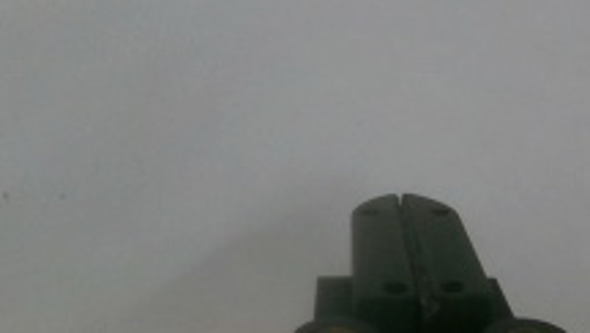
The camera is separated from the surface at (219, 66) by 13.6 cm.
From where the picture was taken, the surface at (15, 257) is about 11.3 cm away.
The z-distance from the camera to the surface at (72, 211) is 11.8 cm.
